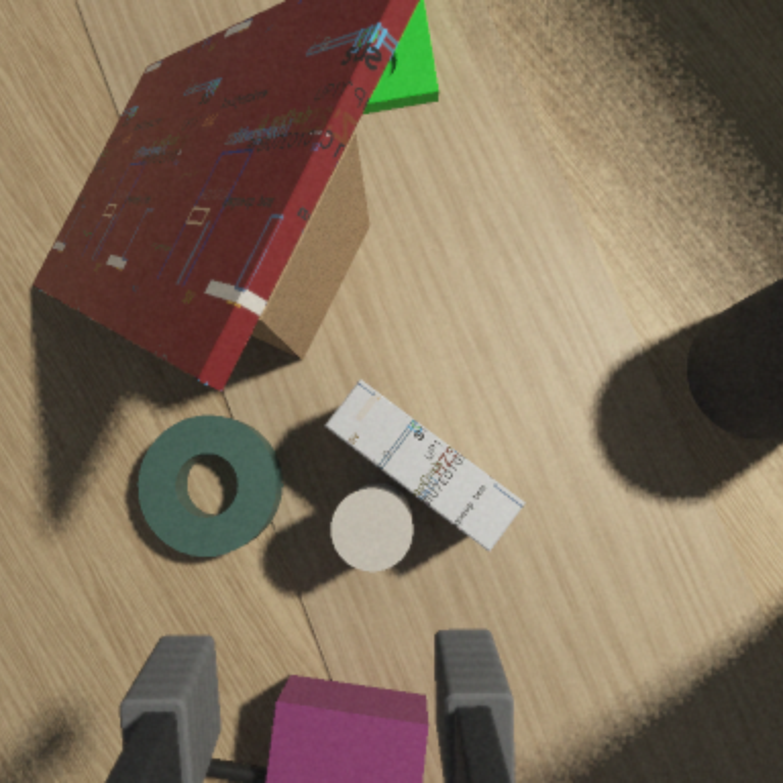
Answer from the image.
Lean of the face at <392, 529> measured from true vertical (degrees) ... 90
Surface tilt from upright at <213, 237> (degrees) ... 43
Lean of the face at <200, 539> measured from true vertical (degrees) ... 90
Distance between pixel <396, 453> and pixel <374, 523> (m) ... 0.031
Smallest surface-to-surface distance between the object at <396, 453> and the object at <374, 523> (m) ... 0.005
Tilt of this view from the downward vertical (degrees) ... 6
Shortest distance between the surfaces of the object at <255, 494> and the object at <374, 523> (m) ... 0.034
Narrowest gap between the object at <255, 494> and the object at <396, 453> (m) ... 0.035
